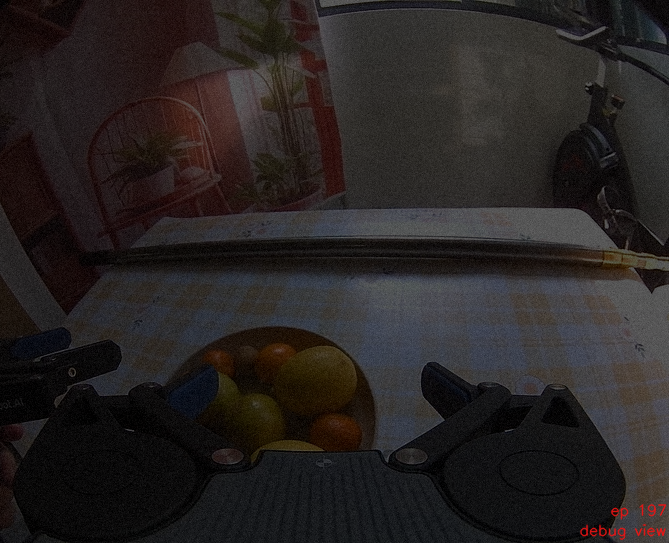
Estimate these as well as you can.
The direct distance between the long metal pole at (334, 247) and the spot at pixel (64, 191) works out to 91 cm.
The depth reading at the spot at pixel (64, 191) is 69 cm.
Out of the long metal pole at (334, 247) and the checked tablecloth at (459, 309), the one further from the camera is the long metal pole.
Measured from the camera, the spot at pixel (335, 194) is 127 cm away.
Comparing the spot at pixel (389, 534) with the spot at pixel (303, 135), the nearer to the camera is the spot at pixel (389, 534).
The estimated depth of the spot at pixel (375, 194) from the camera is 148 cm.
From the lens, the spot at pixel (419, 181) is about 138 cm away.
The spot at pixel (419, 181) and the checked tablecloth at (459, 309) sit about 125 cm from each other.
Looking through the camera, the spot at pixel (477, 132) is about 115 cm away.
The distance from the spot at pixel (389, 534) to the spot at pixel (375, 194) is 155 cm.
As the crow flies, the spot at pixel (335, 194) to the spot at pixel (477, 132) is 72 cm.
